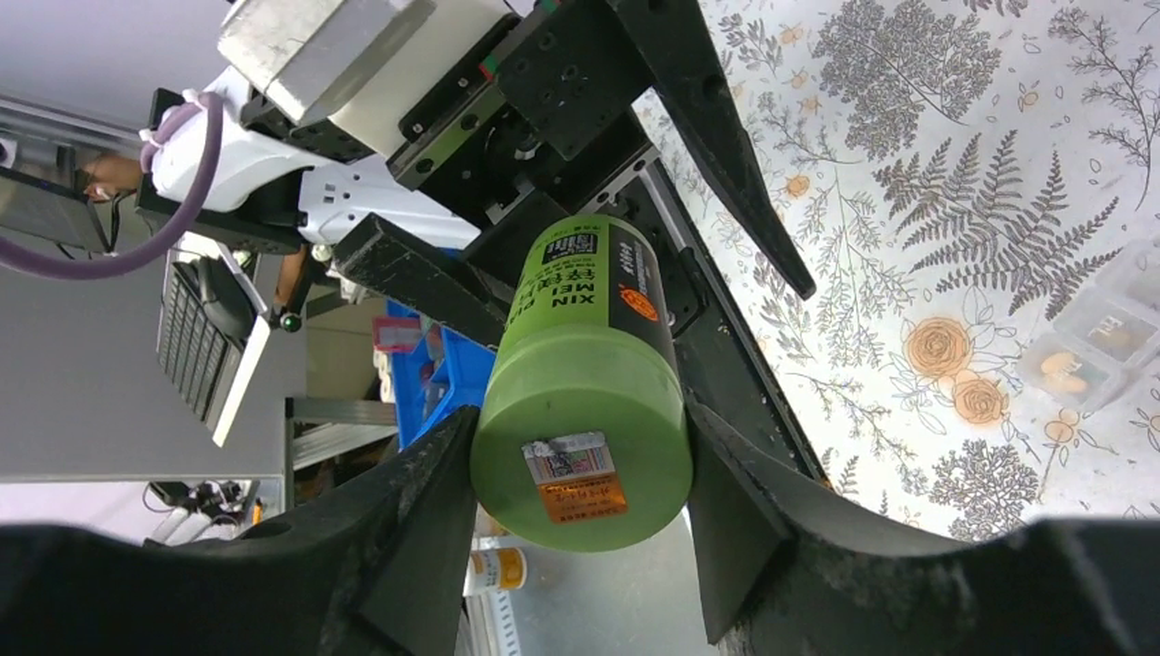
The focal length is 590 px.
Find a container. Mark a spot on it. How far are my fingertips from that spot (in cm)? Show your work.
Where the fingertips would meet: at (582, 407), depth ≈ 14.9 cm
Container: at (582, 458), depth ≈ 12.5 cm
Forward = object depth - fingertip depth = 12.5 - 14.9 = -2.4 cm
Right of the fingertips ≈ 0.0 cm
Down from the fingertips ≈ 0.8 cm
Straight-line distance = sqrt(forward^2 + right^2 + down^2) = sqrt((-2.4)^2 + 0.0^2 + 0.8^2) = 2.5 cm
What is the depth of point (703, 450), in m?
0.121
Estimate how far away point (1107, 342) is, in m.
0.311
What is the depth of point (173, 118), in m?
0.382
